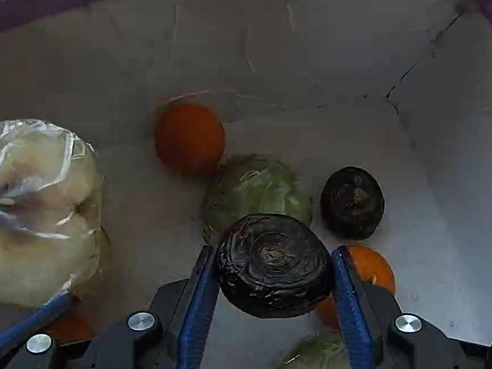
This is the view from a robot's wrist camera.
is the dark wrinkled fruit at [273, 266] less than 0.02m across
Answer in JSON.
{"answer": false}
Does the dark wrinkled fruit at [273, 266] need to move down or up in the image so that it reaches the green cabbage-like ball? Answer in JSON.
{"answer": "up"}
In this wrist-camera image, is the dark wrinkled fruit at [273, 266] farther from the camera than the green cabbage-like ball or closer to it? Answer in JSON.
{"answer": "closer"}
